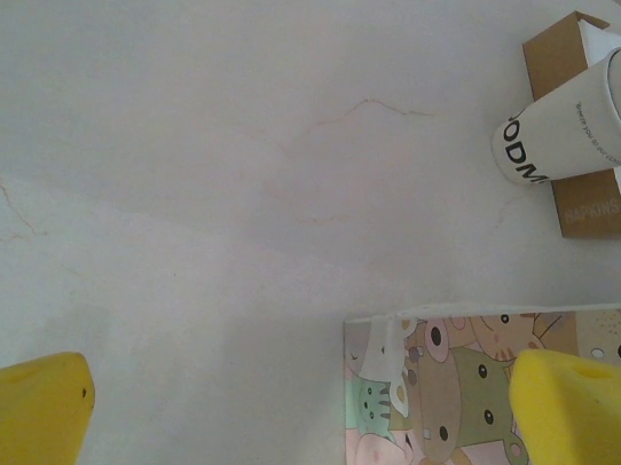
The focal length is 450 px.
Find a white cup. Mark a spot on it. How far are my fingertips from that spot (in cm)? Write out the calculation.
Where the fingertips would meet: at (301, 374), depth: about 9.4 cm
White cup: at (570, 133), depth: about 33.3 cm
Forward = object depth - fingertip depth = 33.3 - 9.4 = 23.9 cm
Right of the fingertips: about 20.4 cm
Down from the fingertips: about -9.0 cm
Total distance = sqrt(forward^2 + right^2 + down^2) = sqrt(23.9^2 + 20.4^2 + (-9.0)^2) = 32.7 cm
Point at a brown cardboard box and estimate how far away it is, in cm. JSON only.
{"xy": [589, 204], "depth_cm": 39.3}
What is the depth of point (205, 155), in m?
0.287
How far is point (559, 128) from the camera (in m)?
0.339
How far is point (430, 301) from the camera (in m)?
0.334
